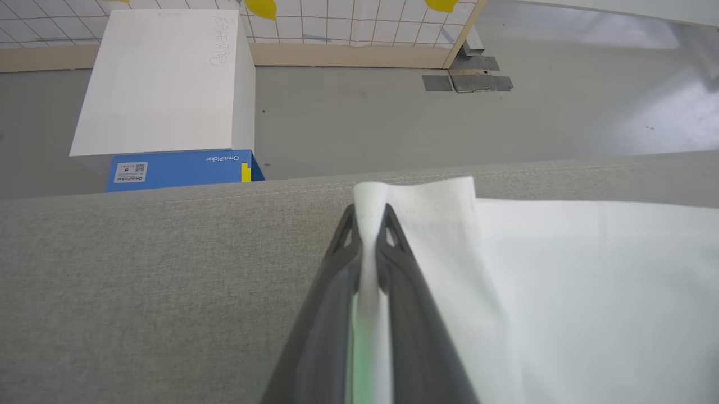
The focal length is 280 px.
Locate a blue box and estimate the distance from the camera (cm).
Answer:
(180, 168), 37.4 cm

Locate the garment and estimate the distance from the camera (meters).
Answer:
(561, 292), 0.160 meters

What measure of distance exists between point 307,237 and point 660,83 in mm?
1183

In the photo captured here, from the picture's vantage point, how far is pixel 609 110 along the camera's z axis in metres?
0.71

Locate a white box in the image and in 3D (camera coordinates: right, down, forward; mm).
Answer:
(162, 83), at (-294, -163, 412)

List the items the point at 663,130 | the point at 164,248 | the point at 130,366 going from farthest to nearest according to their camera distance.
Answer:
the point at 663,130 → the point at 164,248 → the point at 130,366

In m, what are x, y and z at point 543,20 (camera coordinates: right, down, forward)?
(0.556, -0.510, 0.802)

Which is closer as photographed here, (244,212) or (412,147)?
(244,212)

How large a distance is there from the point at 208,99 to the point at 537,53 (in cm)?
83.2

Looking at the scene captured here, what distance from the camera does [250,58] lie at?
0.57 metres

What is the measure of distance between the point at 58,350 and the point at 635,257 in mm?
326

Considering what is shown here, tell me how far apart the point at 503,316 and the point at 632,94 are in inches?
38.67

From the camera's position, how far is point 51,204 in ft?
0.51

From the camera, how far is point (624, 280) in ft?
0.55

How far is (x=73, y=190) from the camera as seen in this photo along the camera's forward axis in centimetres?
48.2

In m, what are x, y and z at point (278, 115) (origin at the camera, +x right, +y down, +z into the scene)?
(-0.165, -0.159, 0.581)

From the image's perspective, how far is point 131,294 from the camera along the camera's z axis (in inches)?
5.34

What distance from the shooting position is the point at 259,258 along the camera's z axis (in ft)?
0.49

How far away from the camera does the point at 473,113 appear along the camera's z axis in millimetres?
641

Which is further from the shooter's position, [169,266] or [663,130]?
[663,130]
